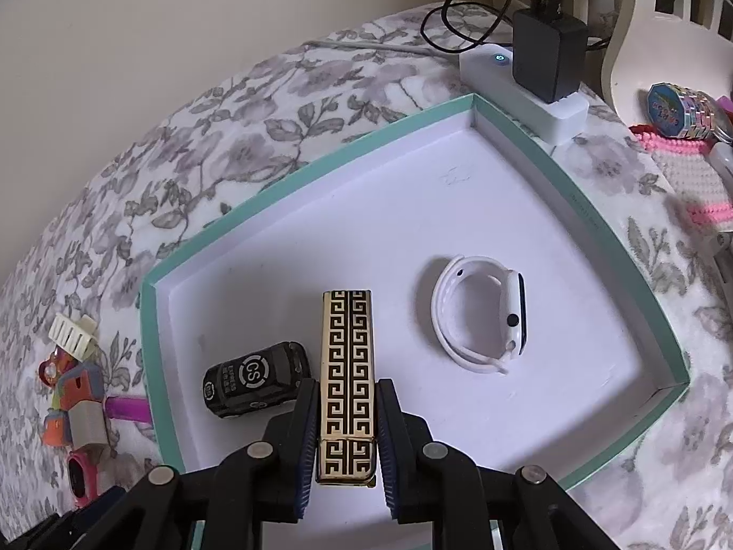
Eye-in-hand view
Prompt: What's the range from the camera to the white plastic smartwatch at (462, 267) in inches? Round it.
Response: 6

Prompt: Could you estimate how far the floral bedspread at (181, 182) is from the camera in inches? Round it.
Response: 12

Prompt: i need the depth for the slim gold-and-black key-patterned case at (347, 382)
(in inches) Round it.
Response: 5

